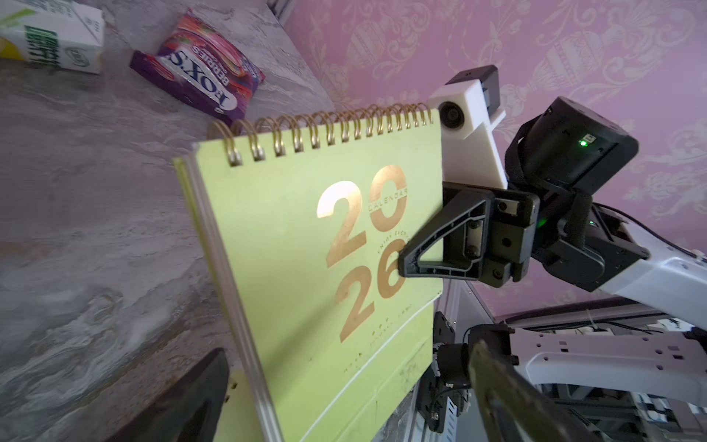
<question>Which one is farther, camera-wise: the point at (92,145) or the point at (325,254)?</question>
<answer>The point at (92,145)</answer>
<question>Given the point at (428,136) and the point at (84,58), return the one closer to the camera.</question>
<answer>The point at (428,136)</answer>
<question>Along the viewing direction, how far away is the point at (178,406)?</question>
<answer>About 6.8 cm</answer>
